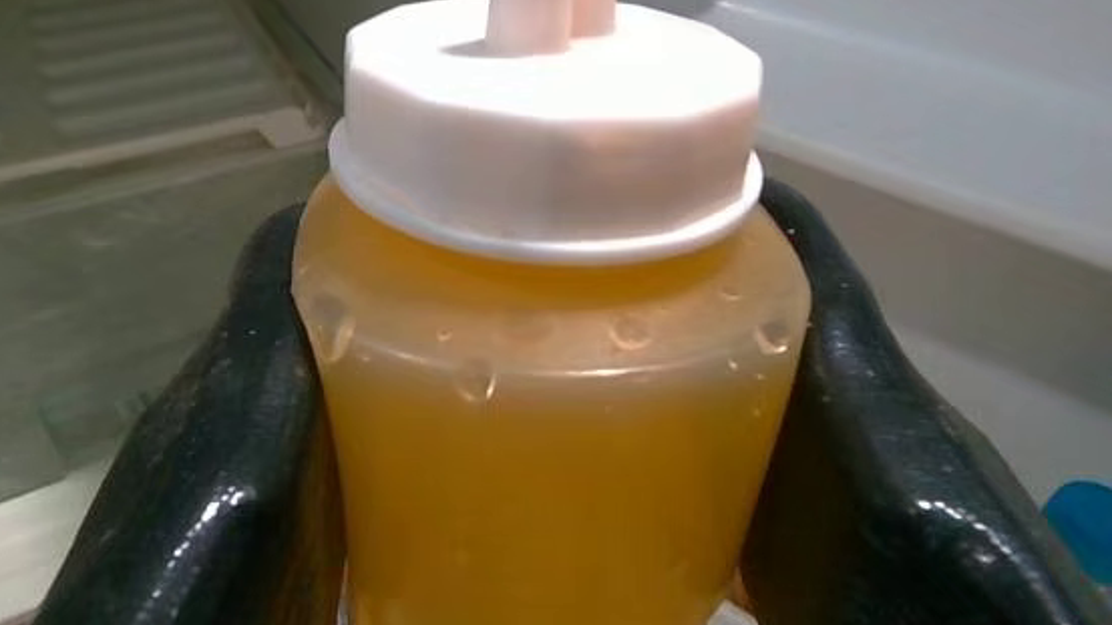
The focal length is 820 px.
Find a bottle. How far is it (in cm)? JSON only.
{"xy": [551, 294], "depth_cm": 6.0}
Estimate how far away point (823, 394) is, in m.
0.062
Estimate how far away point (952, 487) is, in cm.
5.6
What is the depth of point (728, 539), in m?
0.069
